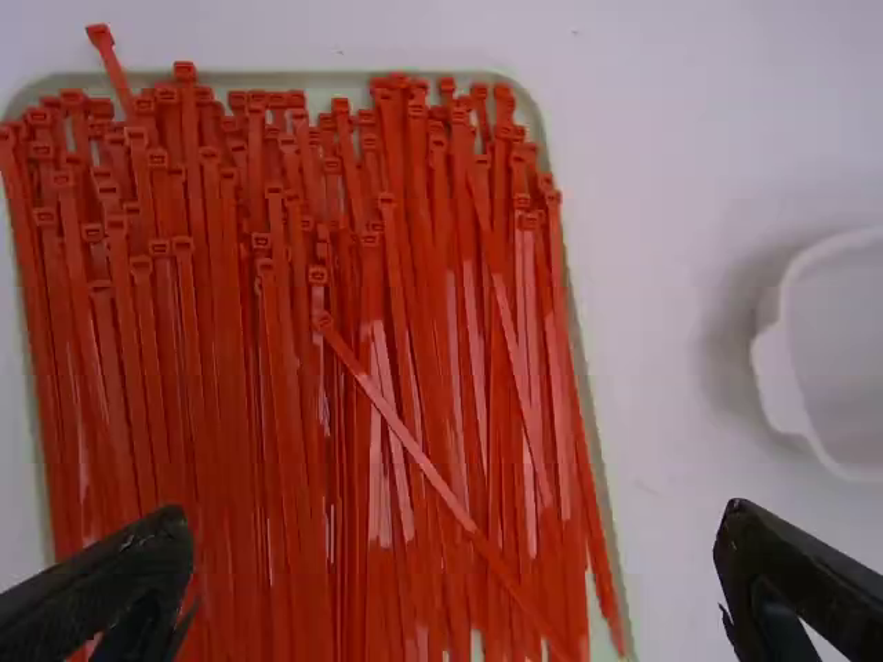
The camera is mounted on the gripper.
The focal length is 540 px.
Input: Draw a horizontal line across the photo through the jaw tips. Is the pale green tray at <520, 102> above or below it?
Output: Above
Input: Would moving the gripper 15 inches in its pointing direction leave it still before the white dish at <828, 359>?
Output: No
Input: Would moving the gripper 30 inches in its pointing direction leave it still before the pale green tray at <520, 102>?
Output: No
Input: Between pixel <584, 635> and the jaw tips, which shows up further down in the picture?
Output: Pixel <584, 635>
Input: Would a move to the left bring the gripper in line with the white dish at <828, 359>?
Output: No
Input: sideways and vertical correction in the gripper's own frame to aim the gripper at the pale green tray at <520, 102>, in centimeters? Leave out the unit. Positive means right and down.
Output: [3.8, -5.7]
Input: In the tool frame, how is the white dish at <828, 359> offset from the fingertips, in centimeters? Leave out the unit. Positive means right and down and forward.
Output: [24.9, 9.7, 24.1]
